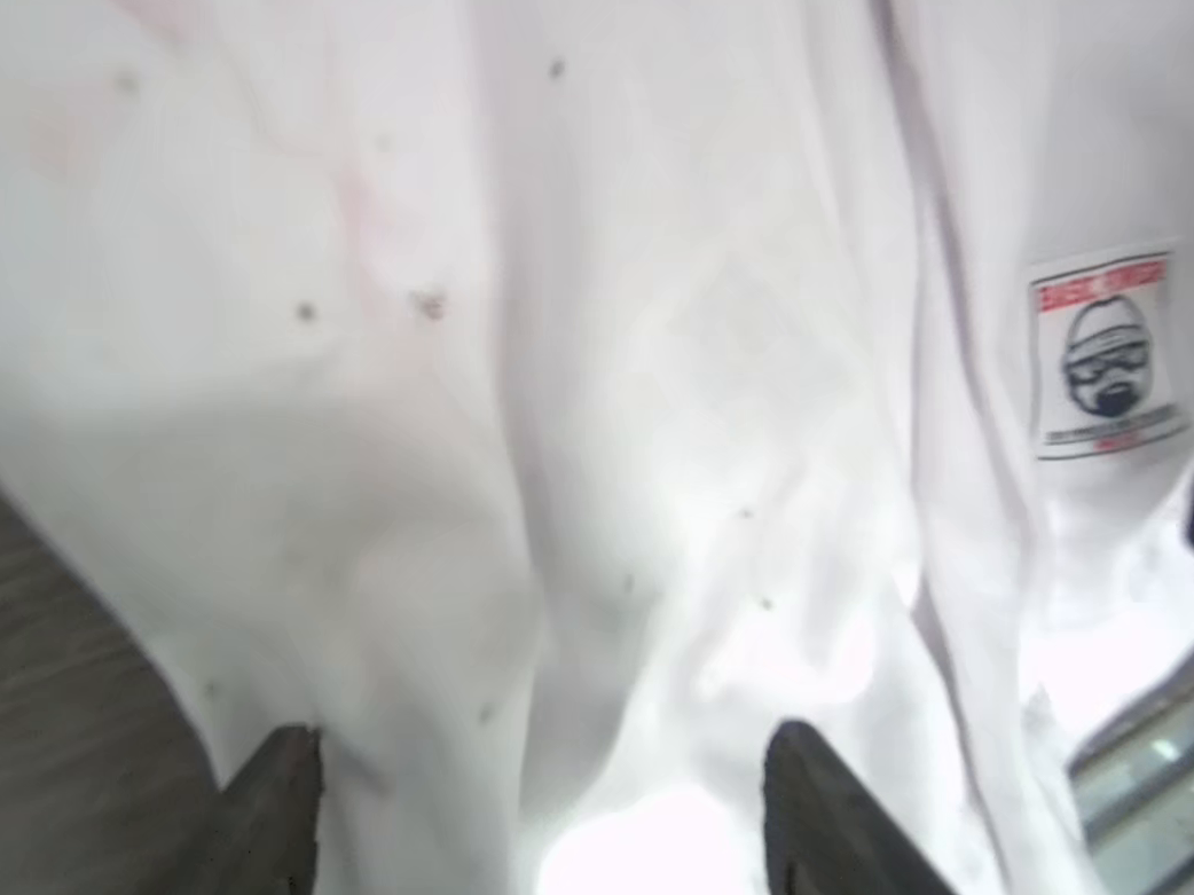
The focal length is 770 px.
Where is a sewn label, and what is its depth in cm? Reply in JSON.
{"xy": [1106, 389], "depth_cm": 15.9}
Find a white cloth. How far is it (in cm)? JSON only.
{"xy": [472, 108], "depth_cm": 10.0}
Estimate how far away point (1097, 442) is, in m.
0.160
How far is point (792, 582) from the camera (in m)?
0.132
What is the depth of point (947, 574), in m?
0.149
